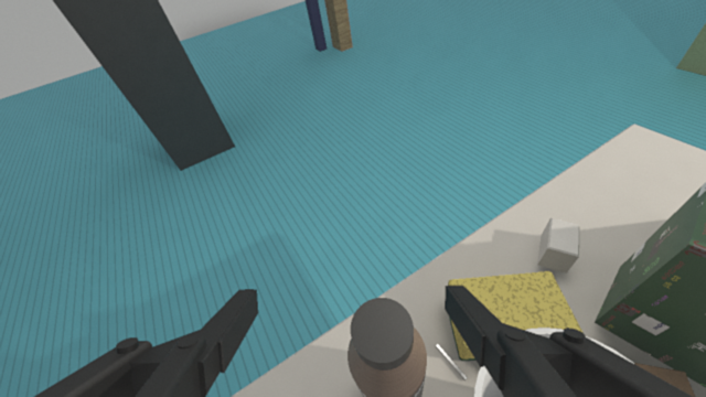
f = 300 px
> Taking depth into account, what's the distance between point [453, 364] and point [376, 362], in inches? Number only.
5.8
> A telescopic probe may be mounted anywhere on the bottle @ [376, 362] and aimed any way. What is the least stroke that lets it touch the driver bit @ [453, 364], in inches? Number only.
1.0
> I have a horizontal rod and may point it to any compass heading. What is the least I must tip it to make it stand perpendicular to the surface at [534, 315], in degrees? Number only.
90
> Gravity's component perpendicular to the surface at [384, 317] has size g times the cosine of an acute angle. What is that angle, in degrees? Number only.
0
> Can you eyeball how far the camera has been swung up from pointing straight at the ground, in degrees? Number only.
43
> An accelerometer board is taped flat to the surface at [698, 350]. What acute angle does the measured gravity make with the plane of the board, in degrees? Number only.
0
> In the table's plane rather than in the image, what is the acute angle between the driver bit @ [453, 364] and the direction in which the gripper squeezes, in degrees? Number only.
56
